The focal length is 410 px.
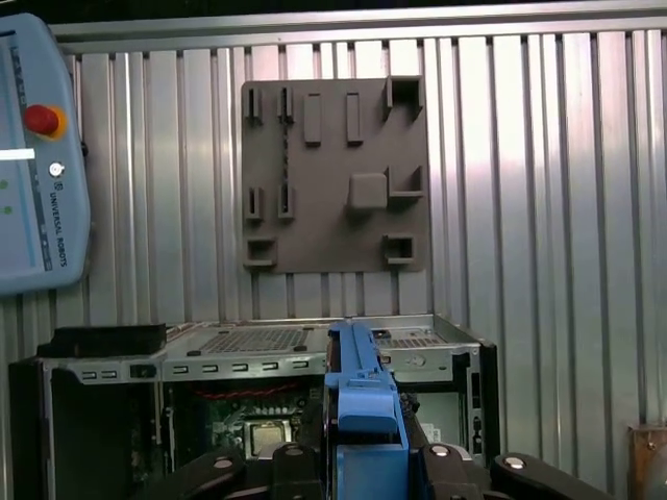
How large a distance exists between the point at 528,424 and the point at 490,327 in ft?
0.393

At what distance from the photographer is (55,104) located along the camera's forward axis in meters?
0.432

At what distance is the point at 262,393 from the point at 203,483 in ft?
0.723

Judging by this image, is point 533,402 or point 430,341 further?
point 533,402

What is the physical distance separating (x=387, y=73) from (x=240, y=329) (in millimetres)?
327

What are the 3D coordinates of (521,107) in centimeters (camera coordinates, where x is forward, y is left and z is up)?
(46.6, -21.4, 16.7)

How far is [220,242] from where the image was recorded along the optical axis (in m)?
0.468

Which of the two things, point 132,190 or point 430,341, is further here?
point 132,190

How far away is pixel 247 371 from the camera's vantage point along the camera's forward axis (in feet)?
0.982

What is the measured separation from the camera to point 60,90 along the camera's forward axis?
432mm

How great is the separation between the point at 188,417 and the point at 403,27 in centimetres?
48.6

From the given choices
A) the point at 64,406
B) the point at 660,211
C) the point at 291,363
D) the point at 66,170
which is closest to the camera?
the point at 291,363

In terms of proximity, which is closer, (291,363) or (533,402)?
(291,363)

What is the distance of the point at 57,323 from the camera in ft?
1.545

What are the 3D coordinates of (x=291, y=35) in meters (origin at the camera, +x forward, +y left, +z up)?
(0.469, 0.049, 0.251)

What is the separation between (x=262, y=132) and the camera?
18.15 inches

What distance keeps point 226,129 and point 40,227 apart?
22.6cm

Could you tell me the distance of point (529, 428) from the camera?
0.466m

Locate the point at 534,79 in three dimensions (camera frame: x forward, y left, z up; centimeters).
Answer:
(46.6, -22.9, 20.0)

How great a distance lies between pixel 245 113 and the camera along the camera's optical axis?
443mm

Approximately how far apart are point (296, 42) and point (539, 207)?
336 mm

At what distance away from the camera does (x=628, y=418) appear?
463 millimetres

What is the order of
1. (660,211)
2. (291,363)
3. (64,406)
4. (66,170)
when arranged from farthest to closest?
(660,211) > (66,170) > (64,406) > (291,363)
